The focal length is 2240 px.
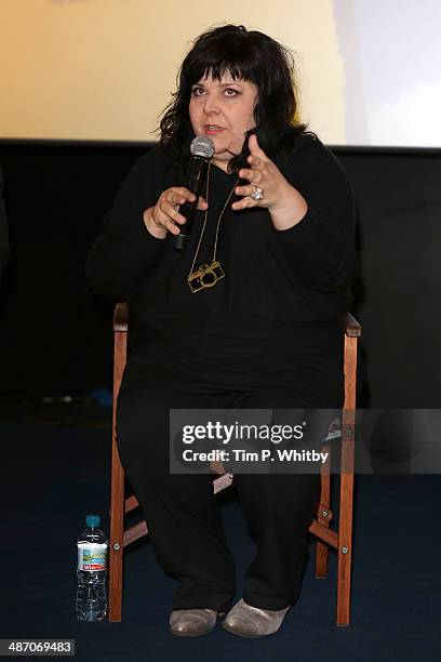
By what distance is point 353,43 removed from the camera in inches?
282

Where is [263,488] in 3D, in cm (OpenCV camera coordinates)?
(9, 33, 466)

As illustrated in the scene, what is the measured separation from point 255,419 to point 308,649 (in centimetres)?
50

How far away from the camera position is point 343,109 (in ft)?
23.9

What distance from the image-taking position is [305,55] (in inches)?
281

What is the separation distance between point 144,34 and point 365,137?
80cm

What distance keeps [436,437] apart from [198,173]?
12.7ft

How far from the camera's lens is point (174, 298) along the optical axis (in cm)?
496

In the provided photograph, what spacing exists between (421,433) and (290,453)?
140 inches

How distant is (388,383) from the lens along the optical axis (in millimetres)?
8219

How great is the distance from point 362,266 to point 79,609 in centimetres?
331

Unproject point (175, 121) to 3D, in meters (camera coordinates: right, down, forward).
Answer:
(-0.11, -0.49, 5.25)

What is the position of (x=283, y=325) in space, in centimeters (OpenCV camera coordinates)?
(14, -1, 492)

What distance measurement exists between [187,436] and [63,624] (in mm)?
501

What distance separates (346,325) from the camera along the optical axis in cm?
494

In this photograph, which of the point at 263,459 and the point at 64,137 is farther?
the point at 64,137

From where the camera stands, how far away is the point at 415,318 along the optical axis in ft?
26.7

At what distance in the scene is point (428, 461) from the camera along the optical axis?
7.83 m

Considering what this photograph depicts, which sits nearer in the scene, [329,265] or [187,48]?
[329,265]

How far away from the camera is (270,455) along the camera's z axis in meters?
4.70

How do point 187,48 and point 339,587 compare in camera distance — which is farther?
point 187,48
